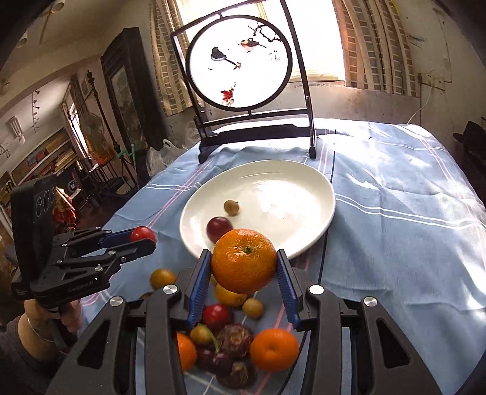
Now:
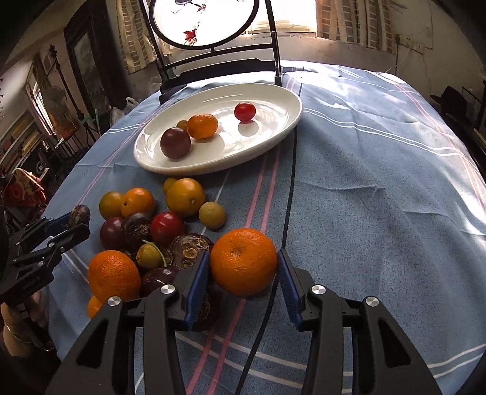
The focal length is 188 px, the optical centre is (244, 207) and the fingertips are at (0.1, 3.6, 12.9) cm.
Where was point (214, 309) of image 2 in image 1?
[250, 378]
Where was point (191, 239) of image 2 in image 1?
[237, 329]
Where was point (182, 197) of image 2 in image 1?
[230, 296]
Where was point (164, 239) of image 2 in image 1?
[215, 325]
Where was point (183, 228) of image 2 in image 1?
[230, 317]
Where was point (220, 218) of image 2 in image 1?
[259, 311]
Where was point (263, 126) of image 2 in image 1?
[298, 221]
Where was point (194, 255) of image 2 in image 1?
[239, 341]
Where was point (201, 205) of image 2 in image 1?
[245, 301]
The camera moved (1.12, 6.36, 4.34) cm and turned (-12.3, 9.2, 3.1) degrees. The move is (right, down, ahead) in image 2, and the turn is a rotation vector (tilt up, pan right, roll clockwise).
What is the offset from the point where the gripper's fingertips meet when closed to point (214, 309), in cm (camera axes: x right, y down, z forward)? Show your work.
In image 1: (250, 378)
Lens distortion: too large to triangulate
Depth by eye ≈ 11.0 cm
Right of the camera ≈ -2.0 cm
Down from the camera ≈ 6.8 cm
Offset = (right, down, depth) - fingertips = (-2.0, 6.8, 11.0) - (0.1, 3.6, 12.9) = (-2.1, 3.2, -1.9) cm
Between the fingers? no
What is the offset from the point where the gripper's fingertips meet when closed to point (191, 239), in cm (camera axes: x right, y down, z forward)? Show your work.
In image 1: (237, 329)
Lens distortion: too large to triangulate
Depth by eye ≈ 13.7 cm
Right of the camera ≈ -4.0 cm
Down from the camera ≈ 2.5 cm
Offset = (right, down, depth) - fingertips = (-4.0, 2.5, 13.7) - (0.1, 3.6, 12.9) = (-4.1, -1.1, 0.8) cm
Between the fingers? maybe
